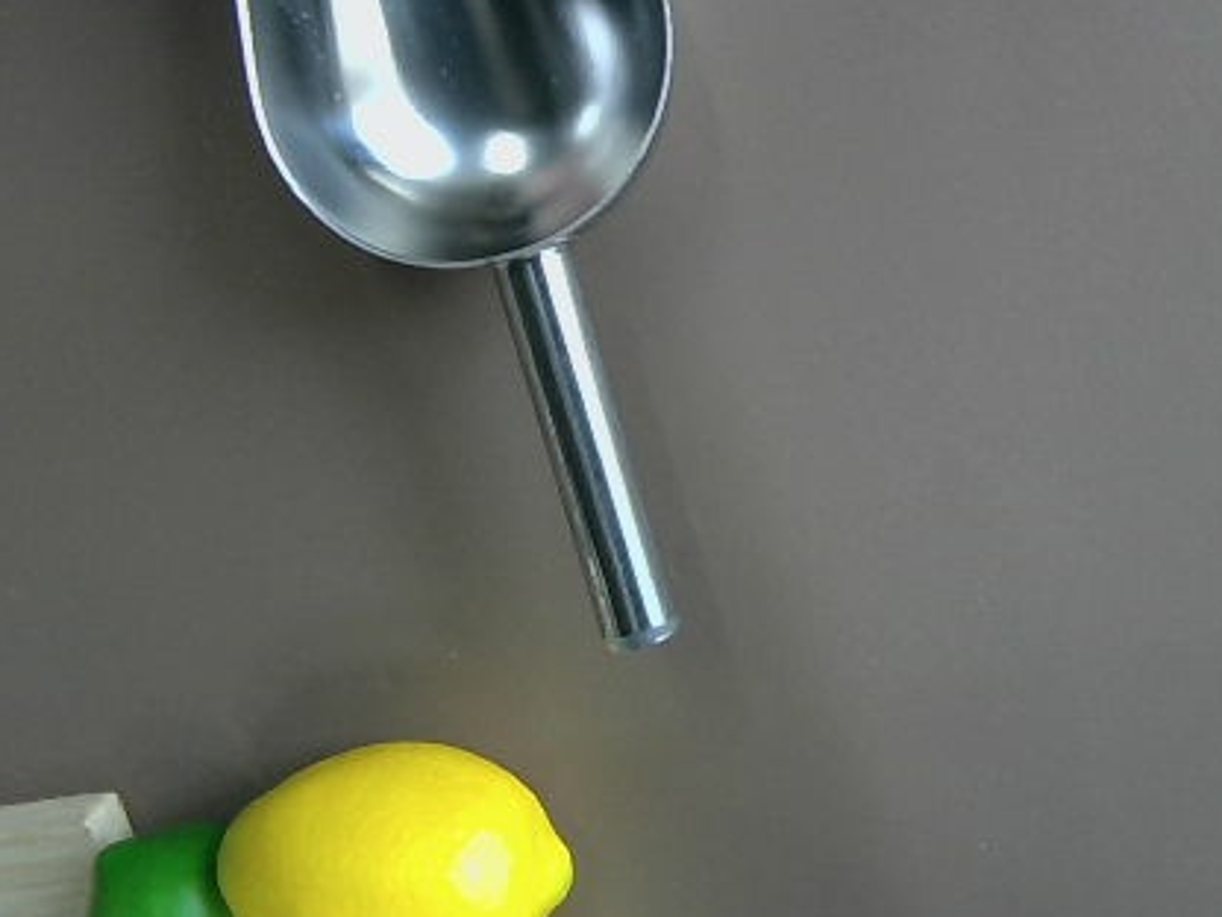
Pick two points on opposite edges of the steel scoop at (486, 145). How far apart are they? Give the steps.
Physical size ≈ 8.7 cm
Edge pixels: (282, 178), (662, 118)
Size in pixels = √((662 - 282)² + (178 - 118)²) = 385 px
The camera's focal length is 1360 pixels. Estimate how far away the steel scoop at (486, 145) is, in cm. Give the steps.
Depth = focal length × physical size / size in pixels = 1360 × 8.7 / 385 = 30.7 cm
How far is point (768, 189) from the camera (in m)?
0.35
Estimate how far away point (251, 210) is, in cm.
35.5
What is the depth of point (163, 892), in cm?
36.6
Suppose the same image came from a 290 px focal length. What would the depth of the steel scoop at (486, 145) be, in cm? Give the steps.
Depth = focal length × physical size / size in pixels = 290 × 8.7 / 385 = 6.6 cm
